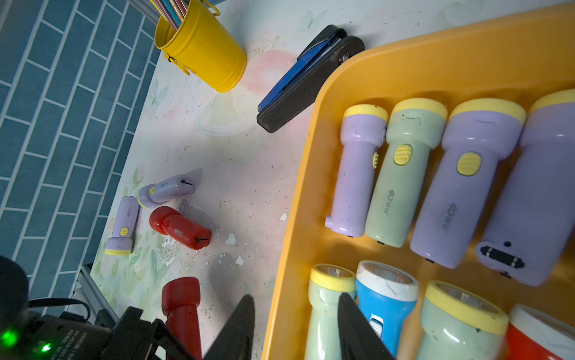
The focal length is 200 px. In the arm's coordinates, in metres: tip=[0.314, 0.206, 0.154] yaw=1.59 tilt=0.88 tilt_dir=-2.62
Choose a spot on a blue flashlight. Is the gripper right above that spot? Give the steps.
Blue flashlight: pixel (388, 289)
Where the gripper would land: (351, 277)
Error right in the image ≈ 0.032 m
Error up in the image ≈ -0.005 m
Image right, in the arm's axes = (cos(yaw), sin(yaw)) = (cos(1.59), sin(1.59)) = (-0.019, 1.000)
Image up, in the arm's axes = (-sin(yaw), cos(yaw)) = (-1.000, -0.019)
Move = error right * image right + error up * image up = 0.032 * (-0.019, 1.000) + (-0.005) * (-1.000, -0.019) = (0.004, 0.032) m
New position = tip + move = (0.314, 0.206) + (0.004, 0.032) = (0.318, 0.238) m
Distance to move = sqrt(0.004^2 + 0.032^2) = 0.032 m
Lined up (within 0.02 m)? 0.032 >= 0.02, so no
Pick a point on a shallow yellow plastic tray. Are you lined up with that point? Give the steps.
Shallow yellow plastic tray: pixel (508, 58)
Where the gripper would land: (351, 277)
Error right in the image ≈ 0.129 m
Error up in the image ≈ 0.149 m
Image right, in the arm's axes = (cos(yaw), sin(yaw)) = (cos(1.59), sin(1.59)) = (-0.019, 1.000)
Image up, in the arm's axes = (-sin(yaw), cos(yaw)) = (-1.000, -0.019)
Move = error right * image right + error up * image up = 0.129 * (-0.019, 1.000) + 0.149 * (-1.000, -0.019) = (-0.151, 0.126) m
New position = tip + move = (0.314, 0.206) + (-0.151, 0.126) = (0.163, 0.332) m
Distance to move = sqrt((-0.151)^2 + 0.126^2) = 0.197 m
Lined up (within 0.02 m)? 0.197 >= 0.02, so no
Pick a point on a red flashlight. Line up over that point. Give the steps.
Red flashlight: pixel (168, 223)
Where the gripper would land: (351, 277)
Error right in the image ≈ -0.303 m
Error up in the image ≈ 0.060 m
Image right, in the arm's axes = (cos(yaw), sin(yaw)) = (cos(1.59), sin(1.59)) = (-0.019, 1.000)
Image up, in the arm's axes = (-sin(yaw), cos(yaw)) = (-1.000, -0.019)
Move = error right * image right + error up * image up = -0.303 * (-0.019, 1.000) + 0.060 * (-1.000, -0.019) = (-0.054, -0.304) m
New position = tip + move = (0.314, 0.206) + (-0.054, -0.304) = (0.260, -0.098) m
Distance to move = sqrt((-0.054)^2 + (-0.304)^2) = 0.309 m
Lined up already (within 0.02 m)? 0.309 >= 0.02, so no
